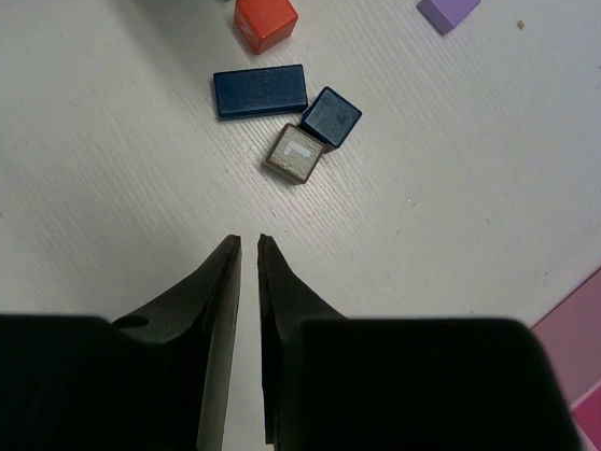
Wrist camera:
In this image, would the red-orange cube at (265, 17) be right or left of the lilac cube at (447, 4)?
Left.
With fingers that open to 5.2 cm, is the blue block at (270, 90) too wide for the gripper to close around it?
No.
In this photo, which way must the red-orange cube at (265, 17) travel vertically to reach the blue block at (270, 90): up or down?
Down.
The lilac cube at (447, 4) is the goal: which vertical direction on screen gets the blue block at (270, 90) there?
Up.
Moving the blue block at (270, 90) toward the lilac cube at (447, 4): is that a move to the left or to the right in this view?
Right.
